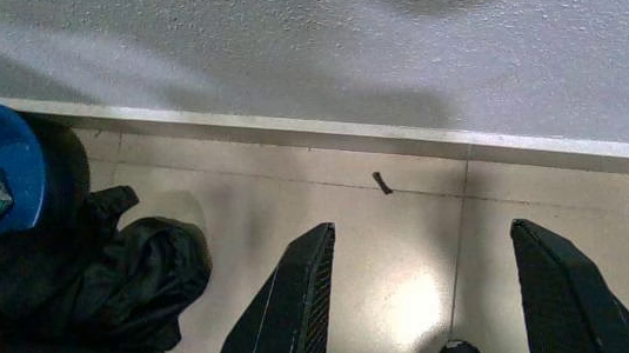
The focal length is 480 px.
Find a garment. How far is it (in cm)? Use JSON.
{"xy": [86, 281], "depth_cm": 69.7}
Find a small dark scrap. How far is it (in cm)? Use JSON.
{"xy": [387, 190], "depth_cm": 72.7}
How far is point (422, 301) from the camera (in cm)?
69.1
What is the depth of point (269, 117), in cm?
64.7
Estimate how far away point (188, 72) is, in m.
0.510
